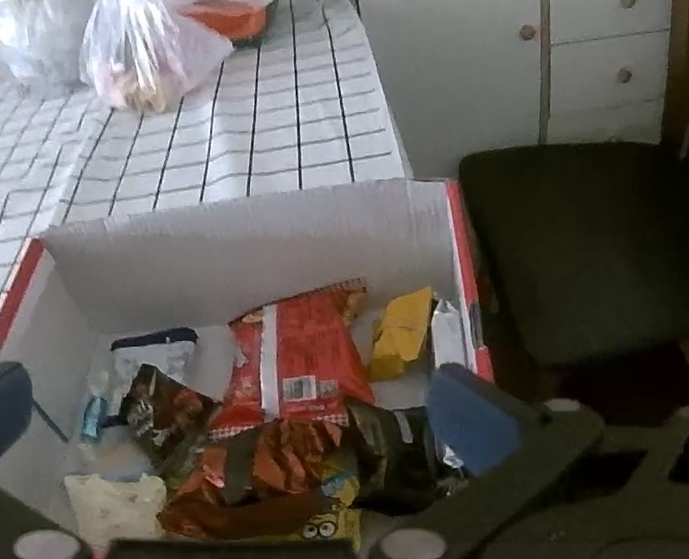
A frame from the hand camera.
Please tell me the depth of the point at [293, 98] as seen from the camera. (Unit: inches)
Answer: Its depth is about 25 inches.
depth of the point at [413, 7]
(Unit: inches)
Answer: It's about 32 inches away.
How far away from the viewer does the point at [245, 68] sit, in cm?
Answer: I'd estimate 71 centimetres.
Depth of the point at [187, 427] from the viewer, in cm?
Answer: Roughly 35 centimetres.
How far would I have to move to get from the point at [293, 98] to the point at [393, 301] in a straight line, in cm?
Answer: About 34 centimetres.
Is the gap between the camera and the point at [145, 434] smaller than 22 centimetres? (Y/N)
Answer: N.
